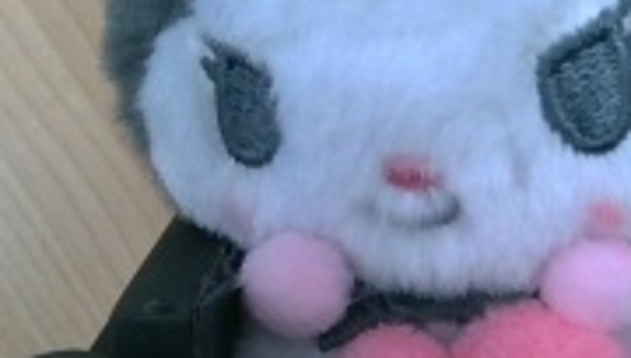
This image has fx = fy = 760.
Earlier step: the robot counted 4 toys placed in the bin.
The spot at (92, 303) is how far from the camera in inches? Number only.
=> 10.2
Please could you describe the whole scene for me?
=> A fluffy plush character with a white face, dark embroidered eyes, a small pink nose and a little smile fills most of the view. Pink pom-poms and brighter pink fluffy parts sit below its face. A dark, hard-looking part is at the lower left, and a light wood-grain surface is visible on the left.
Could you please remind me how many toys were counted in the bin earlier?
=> The robot counted 4 toys in the bin.
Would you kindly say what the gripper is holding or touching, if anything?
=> Possibly the plush toy; contact isn't clear.
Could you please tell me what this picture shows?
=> It shows a close-up of a white and dark grey plush toy with embroidered eyes and pink pom-poms, with a light wood-grain surface behind it.
